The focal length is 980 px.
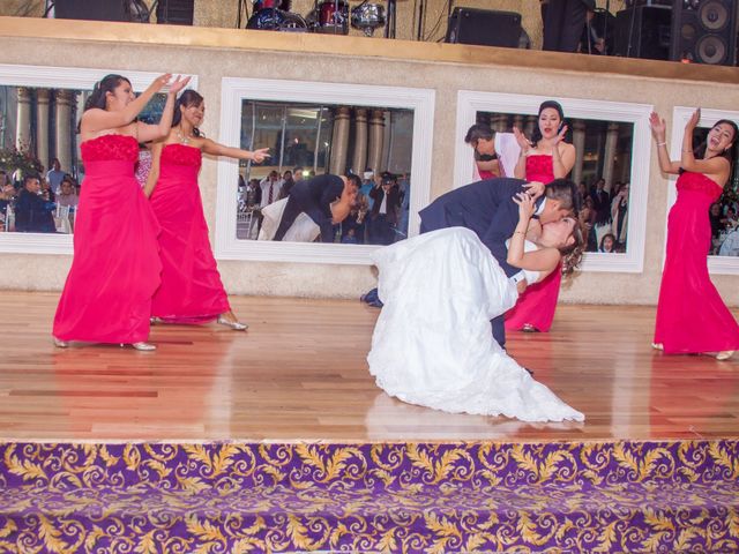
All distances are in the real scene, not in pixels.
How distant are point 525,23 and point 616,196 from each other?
8.92 ft

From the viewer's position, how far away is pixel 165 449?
351cm

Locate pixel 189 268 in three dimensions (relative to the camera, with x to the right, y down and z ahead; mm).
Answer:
(-1128, -54, 6133)

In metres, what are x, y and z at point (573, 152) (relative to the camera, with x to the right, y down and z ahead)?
(1.42, -0.87, 6.82)

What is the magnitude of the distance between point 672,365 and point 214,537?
11.1ft

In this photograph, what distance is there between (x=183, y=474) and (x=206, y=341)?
228 centimetres

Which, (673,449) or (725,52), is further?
(725,52)

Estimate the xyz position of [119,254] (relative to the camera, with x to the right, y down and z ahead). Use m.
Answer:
(-1.35, -0.12, 5.29)

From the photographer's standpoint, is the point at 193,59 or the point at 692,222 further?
the point at 193,59

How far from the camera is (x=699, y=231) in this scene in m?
6.08

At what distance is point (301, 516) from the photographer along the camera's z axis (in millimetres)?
3330

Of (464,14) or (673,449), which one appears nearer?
(673,449)

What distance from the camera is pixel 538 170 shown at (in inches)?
269

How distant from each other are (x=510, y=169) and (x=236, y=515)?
16.7 ft

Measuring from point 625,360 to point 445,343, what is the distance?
180 centimetres

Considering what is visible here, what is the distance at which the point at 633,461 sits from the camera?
3.89 m

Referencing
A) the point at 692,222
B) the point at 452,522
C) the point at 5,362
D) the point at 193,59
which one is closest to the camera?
the point at 452,522

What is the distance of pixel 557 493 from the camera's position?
3.74 m

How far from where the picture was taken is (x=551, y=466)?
382 cm

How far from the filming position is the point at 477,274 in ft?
14.8

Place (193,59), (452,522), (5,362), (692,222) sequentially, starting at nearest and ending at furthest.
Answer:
(452,522) < (5,362) < (692,222) < (193,59)

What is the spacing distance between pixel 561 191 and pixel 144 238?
229 cm

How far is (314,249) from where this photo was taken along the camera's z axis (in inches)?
314
